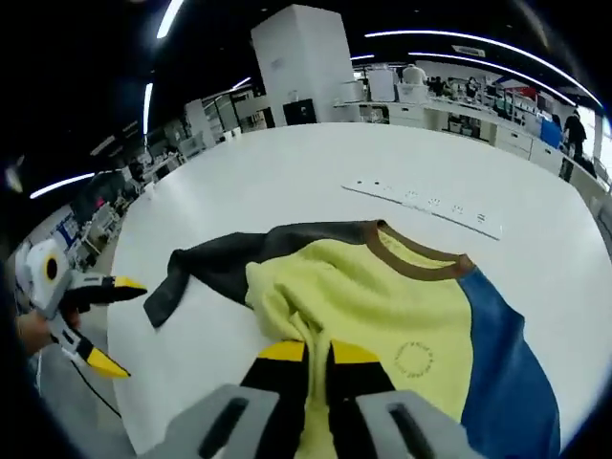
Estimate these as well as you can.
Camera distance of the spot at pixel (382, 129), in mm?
It's roughly 687 mm from the lens.
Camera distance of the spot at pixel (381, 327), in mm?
It's roughly 153 mm from the lens.
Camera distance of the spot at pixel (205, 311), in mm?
It's roughly 226 mm from the lens.
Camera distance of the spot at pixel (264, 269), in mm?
It's roughly 199 mm from the lens.
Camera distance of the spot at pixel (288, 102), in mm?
It's roughly 2123 mm from the lens.
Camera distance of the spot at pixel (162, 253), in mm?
It's roughly 354 mm from the lens.
